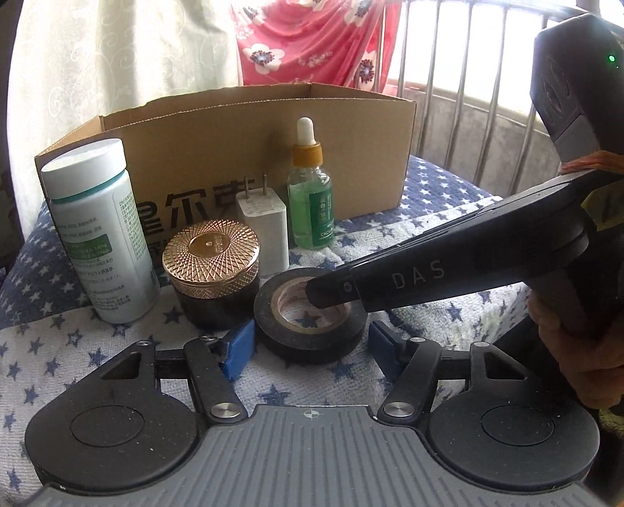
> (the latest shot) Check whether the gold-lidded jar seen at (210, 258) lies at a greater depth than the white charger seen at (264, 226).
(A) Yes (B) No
(B) No
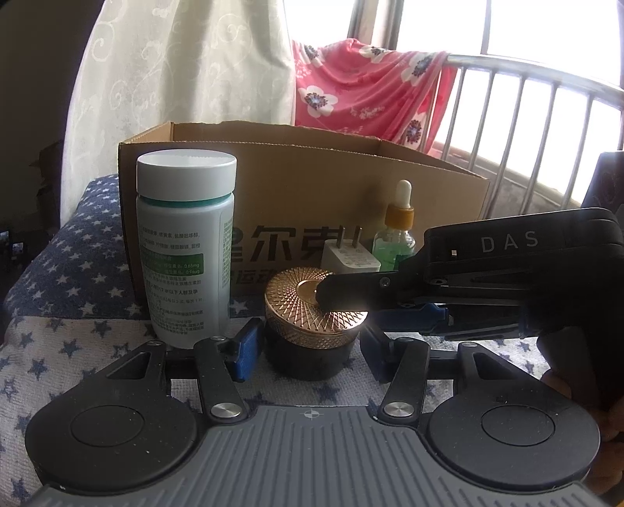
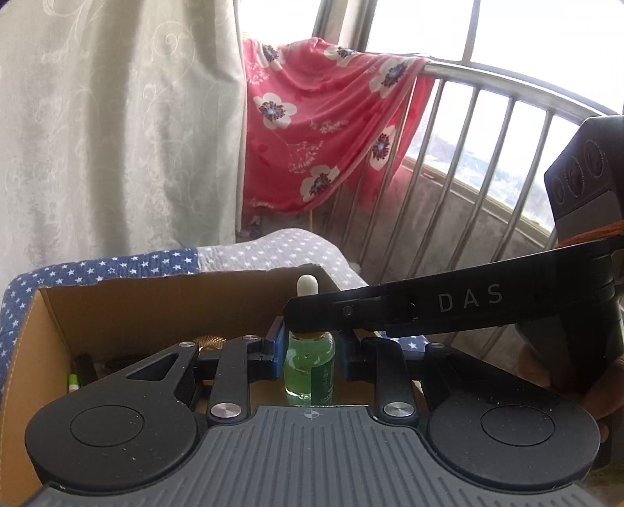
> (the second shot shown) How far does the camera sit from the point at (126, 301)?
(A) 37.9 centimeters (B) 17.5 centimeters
(B) 17.5 centimeters
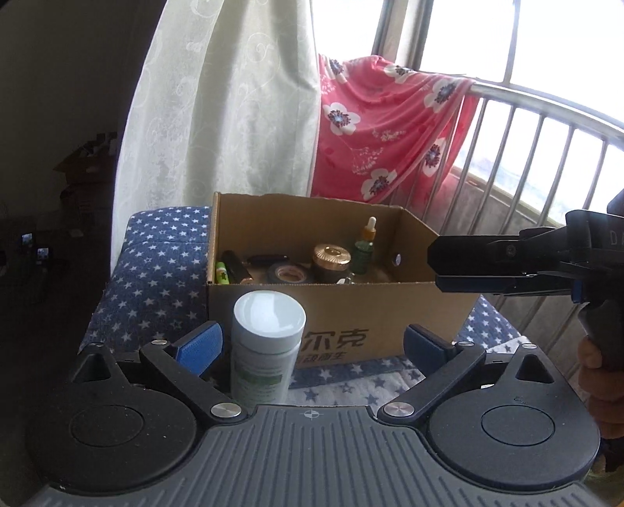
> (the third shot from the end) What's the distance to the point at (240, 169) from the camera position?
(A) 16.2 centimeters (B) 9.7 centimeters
(A) 16.2 centimeters
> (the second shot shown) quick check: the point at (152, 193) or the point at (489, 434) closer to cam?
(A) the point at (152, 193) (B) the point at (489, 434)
(B) the point at (489, 434)
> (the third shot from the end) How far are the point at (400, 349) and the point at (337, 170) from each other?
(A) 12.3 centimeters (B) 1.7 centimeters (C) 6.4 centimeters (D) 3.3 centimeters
(A) 12.3 centimeters
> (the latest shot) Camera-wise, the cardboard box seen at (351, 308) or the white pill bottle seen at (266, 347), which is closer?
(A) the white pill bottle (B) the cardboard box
(A) the white pill bottle
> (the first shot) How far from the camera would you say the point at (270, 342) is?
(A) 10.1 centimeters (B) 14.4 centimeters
(B) 14.4 centimeters
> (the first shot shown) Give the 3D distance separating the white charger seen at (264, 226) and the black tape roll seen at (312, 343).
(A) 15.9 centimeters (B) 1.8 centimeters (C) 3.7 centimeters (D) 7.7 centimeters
(D) 7.7 centimeters
